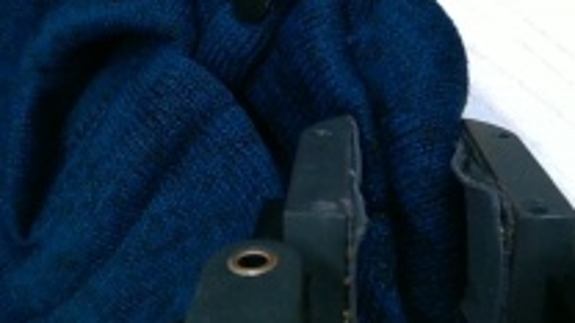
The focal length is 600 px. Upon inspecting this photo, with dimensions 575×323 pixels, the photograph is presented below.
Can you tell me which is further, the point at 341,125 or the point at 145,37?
the point at 145,37

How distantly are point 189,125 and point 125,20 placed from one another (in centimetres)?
2.4

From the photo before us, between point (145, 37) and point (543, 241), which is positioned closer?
point (543, 241)

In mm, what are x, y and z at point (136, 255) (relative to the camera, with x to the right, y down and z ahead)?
(-26, 16, 109)

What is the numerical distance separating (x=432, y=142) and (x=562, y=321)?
0.03m

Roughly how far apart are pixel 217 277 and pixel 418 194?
0.119ft

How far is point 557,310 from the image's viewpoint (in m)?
0.07

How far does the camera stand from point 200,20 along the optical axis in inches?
4.44

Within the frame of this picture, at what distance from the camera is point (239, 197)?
100 mm

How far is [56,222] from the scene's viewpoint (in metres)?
0.12

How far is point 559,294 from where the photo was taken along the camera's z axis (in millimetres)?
70

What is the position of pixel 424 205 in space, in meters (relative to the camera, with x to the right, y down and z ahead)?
(0.021, 0.007, 0.090)

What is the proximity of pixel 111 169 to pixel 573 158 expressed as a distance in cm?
15.9

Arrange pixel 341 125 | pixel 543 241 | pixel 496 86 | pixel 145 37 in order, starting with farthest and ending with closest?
pixel 496 86 → pixel 145 37 → pixel 341 125 → pixel 543 241

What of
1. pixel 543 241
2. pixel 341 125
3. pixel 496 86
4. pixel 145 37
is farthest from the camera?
pixel 496 86

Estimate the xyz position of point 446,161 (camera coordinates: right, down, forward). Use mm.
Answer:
(25, 0, 91)

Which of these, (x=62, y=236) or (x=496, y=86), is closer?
(x=62, y=236)

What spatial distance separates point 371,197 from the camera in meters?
0.09

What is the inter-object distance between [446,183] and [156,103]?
50mm

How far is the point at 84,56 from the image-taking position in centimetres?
12.2

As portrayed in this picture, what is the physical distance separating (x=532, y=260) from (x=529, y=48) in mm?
167

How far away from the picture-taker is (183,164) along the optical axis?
105 millimetres

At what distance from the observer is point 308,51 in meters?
0.10
